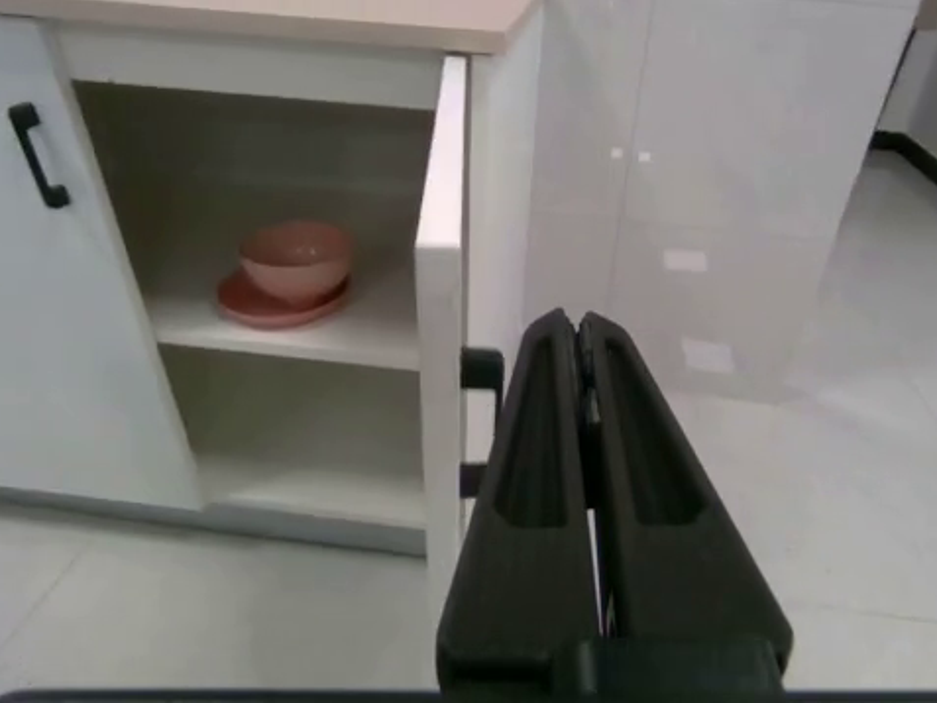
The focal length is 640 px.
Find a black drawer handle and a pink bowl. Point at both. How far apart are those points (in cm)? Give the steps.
Black drawer handle: pixel (55, 199), depth ≈ 61.8 cm
Pink bowl: pixel (283, 252), depth ≈ 83.6 cm
Gap in the image plane ≈ 14.2 cm
Depth gap = 83.6 − 61.8 = 21.8 cm
Straight-line distance = √(gap in the image plane² + depth gap²) = √(14.2² + 21.8²) = 26.0 cm
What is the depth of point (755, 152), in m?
1.10
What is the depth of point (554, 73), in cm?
104.5
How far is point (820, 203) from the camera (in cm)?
114.3
